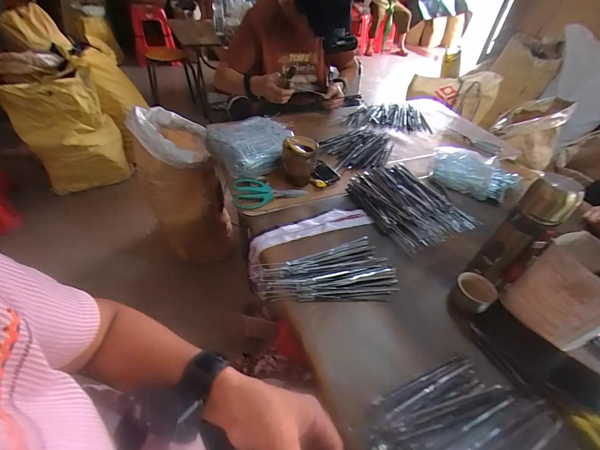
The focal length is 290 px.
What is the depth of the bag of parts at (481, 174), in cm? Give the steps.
Edge pixels: (432, 156), (518, 188)
Actual span ≈ 25.0 cm
Span in the image = √((518 - 432)² + (188 - 156)²) = 92 px
Depth = focal length × actual span / span in the image = 290 × 25.0 / 92 = 78.8 cm
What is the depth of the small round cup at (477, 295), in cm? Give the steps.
Edge pixels: (457, 277), (497, 298)
Actual span ≈ 8.2 cm
Span in the image = √((497 - 457)² + (298 - 277)²) = 45 px
Depth = focal length × actual span / span in the image = 290 × 8.2 / 45 = 52.8 cm
